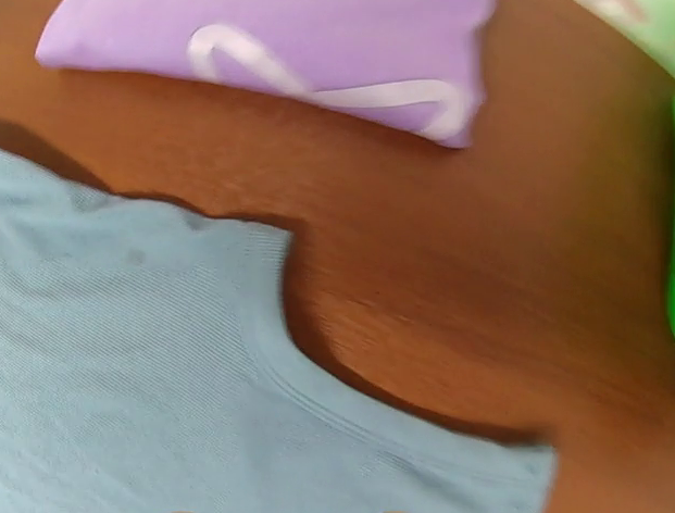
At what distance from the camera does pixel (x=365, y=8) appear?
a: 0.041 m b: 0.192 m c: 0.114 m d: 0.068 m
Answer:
b
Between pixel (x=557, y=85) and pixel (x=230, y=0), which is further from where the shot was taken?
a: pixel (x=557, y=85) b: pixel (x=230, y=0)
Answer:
a
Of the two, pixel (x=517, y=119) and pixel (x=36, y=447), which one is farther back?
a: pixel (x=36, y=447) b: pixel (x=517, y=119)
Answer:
b
